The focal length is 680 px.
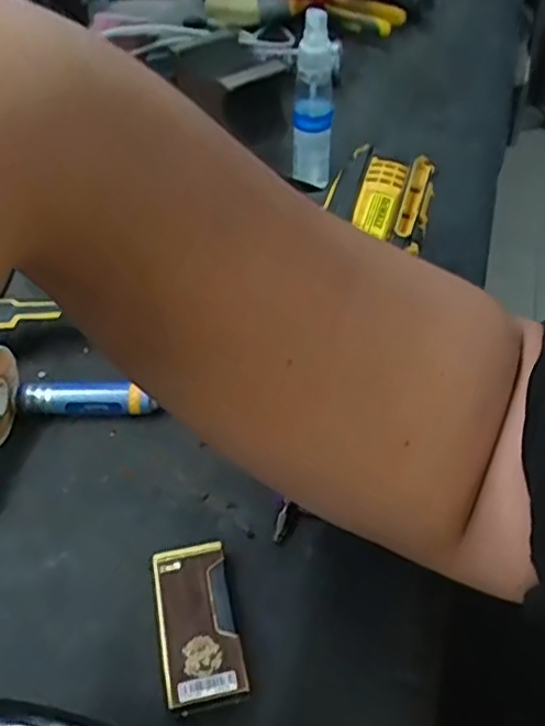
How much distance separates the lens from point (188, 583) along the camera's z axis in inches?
12.49

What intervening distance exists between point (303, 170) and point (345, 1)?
363mm

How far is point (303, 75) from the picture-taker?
1.600ft

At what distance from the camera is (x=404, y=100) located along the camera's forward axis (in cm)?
62.1

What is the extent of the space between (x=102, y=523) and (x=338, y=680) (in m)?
0.141

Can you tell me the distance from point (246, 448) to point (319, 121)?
1.103 ft

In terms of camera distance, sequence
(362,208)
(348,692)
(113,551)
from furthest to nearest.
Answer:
(362,208) > (113,551) > (348,692)

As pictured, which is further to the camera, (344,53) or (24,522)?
(344,53)

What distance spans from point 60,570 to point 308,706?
0.133 meters

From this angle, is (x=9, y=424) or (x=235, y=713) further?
(x=9, y=424)

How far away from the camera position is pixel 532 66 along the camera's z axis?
68.16 inches

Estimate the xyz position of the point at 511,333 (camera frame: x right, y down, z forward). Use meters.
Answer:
(0.100, -0.012, 0.283)

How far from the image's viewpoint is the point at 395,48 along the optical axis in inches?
29.70

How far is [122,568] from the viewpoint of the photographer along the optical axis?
33.4cm

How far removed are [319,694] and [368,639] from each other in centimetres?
3.4

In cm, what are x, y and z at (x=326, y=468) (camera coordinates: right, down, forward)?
(2.0, 4.0, 25.5)

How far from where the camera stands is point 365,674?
306 millimetres

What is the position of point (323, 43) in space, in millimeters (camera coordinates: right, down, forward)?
(35, -221, 463)

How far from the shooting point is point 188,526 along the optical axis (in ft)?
1.147

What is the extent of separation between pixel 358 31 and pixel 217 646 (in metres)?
0.674

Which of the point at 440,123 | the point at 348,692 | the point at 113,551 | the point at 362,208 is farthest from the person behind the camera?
the point at 440,123

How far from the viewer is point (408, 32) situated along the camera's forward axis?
0.773 metres

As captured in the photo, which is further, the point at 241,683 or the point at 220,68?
the point at 220,68
